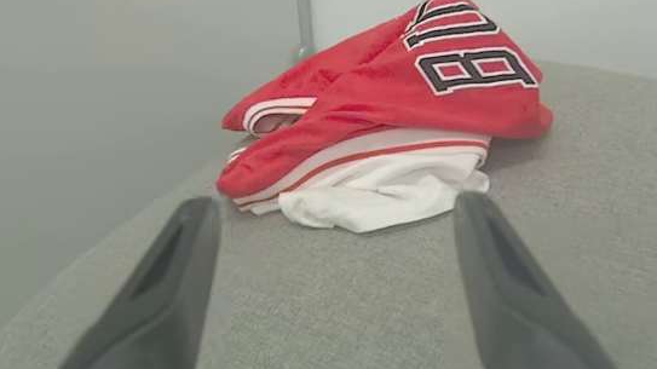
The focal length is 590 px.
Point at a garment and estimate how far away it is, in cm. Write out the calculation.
Pixel: (374, 124)
Edges: (238, 205), (526, 58)
Size in the image = sqrt((526 - 238)^2 + (205 - 58)^2) = 323 px
Actual size ≈ 19.8 cm
Distance = focal length * actual size / size in the image = 590 * 19.8 / 323 = 36.2 cm
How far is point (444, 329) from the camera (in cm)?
27.3
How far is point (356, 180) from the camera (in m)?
0.350
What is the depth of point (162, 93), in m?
0.722
